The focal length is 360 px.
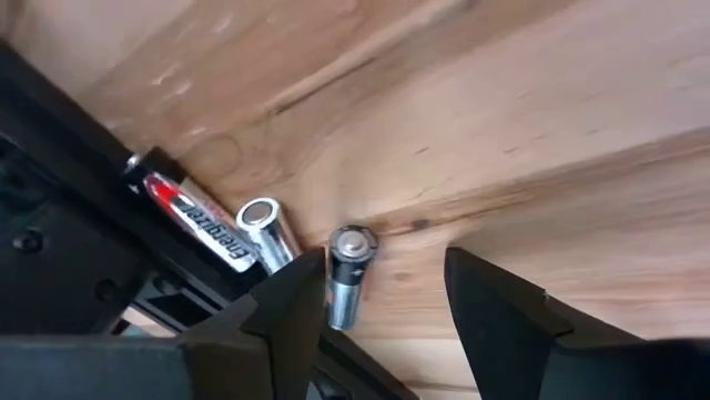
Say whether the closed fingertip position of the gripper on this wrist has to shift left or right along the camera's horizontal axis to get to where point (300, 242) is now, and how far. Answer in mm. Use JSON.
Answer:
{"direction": "left", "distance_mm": 31}

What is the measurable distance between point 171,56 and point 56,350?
0.073 m

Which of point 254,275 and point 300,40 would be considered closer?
point 300,40

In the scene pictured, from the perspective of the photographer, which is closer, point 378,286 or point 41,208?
point 41,208

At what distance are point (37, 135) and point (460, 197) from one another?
0.387ft

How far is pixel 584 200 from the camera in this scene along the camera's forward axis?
3.31 inches

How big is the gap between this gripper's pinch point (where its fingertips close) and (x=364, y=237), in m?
0.012

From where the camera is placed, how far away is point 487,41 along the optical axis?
6.5 cm

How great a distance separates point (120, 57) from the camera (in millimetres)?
90

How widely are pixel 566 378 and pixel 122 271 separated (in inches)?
4.29

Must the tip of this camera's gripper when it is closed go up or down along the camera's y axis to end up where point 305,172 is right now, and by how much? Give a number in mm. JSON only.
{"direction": "up", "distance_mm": 28}

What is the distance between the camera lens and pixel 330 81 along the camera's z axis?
0.079 meters

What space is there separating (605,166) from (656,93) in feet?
0.057

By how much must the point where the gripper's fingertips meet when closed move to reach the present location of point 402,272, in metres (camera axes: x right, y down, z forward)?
(0.006, 0.006, 0.017)

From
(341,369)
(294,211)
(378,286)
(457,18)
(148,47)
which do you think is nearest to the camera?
(457,18)

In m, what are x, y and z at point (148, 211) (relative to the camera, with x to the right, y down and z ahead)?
(-0.069, 0.003, 0.118)

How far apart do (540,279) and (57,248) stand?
0.442 ft

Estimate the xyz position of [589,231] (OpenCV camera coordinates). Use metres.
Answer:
(0.059, 0.007, 0.090)

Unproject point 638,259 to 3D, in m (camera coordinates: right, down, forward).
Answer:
(0.073, 0.015, 0.093)

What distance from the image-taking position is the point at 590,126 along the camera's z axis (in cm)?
7.1

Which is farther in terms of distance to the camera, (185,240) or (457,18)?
(185,240)

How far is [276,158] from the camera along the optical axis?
0.102 metres

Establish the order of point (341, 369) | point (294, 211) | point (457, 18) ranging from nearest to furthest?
point (457, 18)
point (294, 211)
point (341, 369)

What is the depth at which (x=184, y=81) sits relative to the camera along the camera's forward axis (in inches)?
3.57

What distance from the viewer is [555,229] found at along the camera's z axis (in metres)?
0.093

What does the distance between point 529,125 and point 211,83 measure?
75 millimetres

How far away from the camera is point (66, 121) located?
0.105m
